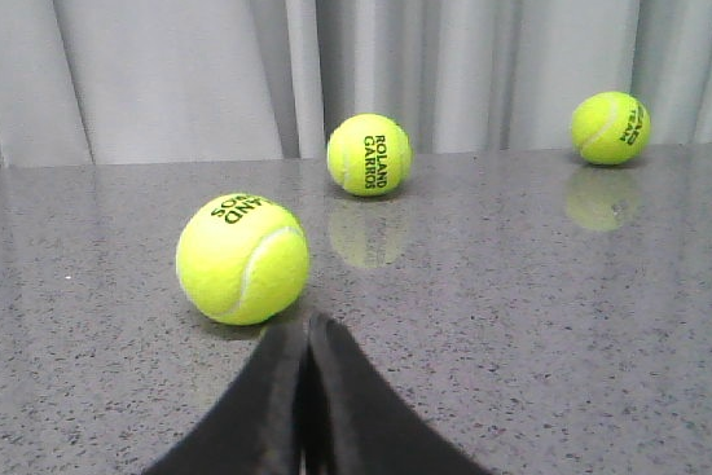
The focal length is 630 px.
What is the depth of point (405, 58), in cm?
64.1
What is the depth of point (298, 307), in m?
0.35
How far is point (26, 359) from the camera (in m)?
0.32
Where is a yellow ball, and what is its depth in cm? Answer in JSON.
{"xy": [244, 259], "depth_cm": 30.2}
